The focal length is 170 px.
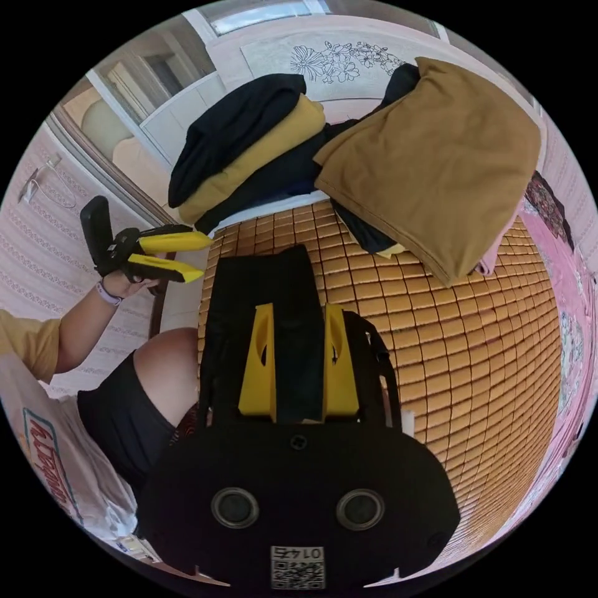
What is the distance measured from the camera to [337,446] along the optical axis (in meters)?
0.04
